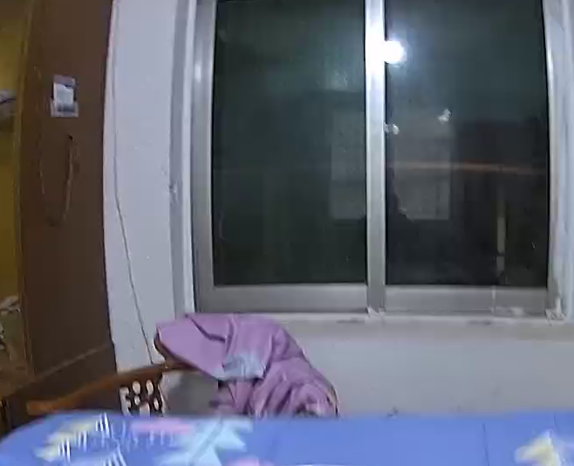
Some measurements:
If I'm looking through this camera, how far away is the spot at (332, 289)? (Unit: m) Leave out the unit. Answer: 1.6
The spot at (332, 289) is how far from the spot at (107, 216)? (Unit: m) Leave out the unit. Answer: 0.7
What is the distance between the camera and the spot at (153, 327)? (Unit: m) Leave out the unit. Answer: 1.6
